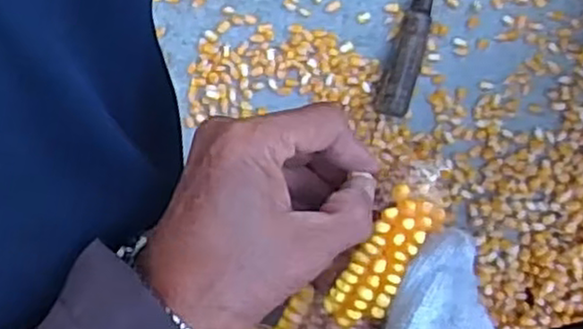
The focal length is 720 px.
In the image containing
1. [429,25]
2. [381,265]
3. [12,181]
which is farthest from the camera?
[429,25]

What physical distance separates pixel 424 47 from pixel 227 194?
401mm

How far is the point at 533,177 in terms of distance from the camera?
25.55 inches

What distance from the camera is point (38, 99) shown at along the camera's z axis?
26.7cm

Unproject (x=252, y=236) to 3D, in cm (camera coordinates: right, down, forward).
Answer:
(-1.5, 2.7, 27.1)

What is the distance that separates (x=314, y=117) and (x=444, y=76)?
0.374 metres

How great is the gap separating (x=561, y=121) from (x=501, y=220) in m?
0.099

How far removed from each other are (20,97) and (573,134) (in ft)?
1.689

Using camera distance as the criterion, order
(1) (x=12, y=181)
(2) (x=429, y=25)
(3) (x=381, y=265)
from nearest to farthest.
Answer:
(1) (x=12, y=181)
(3) (x=381, y=265)
(2) (x=429, y=25)

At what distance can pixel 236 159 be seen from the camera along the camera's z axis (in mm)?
270

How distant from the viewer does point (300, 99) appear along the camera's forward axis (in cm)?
63.2

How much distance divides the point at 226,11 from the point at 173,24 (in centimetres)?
5.0

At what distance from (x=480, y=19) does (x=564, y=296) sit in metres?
0.242

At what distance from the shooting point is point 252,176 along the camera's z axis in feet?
0.890

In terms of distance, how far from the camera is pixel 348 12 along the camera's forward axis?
0.631m

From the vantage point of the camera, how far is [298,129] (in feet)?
0.926

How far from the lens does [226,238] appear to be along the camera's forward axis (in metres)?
0.268

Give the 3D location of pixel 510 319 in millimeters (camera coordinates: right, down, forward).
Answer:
(181, 129, 643)

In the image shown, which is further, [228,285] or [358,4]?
[358,4]

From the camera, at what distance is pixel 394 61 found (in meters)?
0.610

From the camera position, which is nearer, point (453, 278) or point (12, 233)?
point (12, 233)

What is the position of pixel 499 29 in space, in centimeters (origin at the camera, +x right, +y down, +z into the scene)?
(17.6, -11.7, 63.9)

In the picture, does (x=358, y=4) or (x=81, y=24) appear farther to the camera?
(x=358, y=4)
